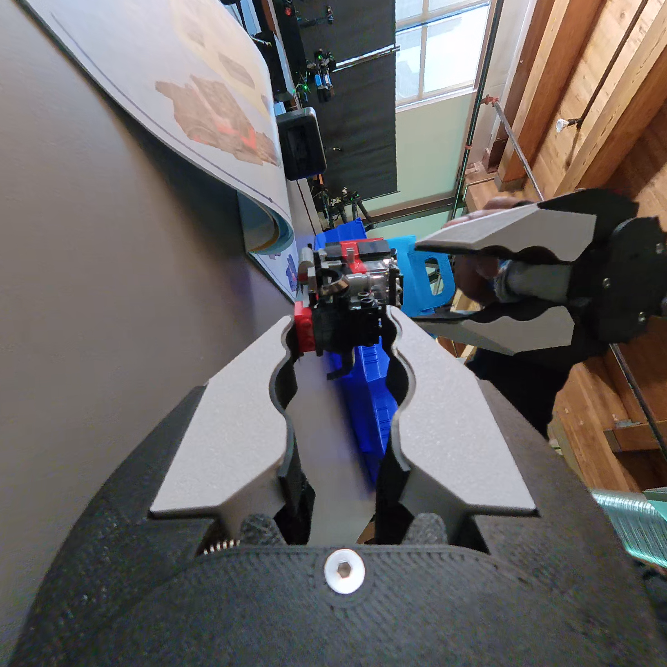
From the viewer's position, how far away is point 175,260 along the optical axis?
0.139 m

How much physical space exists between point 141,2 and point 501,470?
22.2 centimetres

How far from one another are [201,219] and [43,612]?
0.524 ft

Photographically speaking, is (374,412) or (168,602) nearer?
(168,602)

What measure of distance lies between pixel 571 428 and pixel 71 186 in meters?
4.479

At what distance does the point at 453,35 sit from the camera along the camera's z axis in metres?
3.629

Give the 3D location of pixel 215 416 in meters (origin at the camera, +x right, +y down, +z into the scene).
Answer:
(-0.030, 0.021, 0.082)

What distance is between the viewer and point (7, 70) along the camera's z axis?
0.084m

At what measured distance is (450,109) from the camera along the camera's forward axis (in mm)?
4217

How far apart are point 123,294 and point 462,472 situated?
108 mm

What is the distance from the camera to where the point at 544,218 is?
6.52 inches

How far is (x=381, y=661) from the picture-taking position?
39 millimetres

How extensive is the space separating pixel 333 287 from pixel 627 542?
3.560m

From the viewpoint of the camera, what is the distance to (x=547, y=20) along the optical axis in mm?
3385

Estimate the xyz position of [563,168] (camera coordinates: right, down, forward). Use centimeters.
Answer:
(259.4, -184.0, 373.7)

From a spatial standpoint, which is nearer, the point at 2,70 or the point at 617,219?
the point at 2,70

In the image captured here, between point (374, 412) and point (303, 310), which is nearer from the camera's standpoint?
point (303, 310)

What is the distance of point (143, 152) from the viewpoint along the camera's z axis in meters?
0.134

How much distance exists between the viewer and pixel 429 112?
4.205 m

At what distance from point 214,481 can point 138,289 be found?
7.5 centimetres

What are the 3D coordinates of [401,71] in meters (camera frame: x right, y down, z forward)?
(0.770, -2.926, 3.840)

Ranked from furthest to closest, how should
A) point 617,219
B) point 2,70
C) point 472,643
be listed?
point 617,219 > point 2,70 > point 472,643

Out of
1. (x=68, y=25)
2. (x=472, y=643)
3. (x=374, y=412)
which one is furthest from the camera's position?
(x=374, y=412)
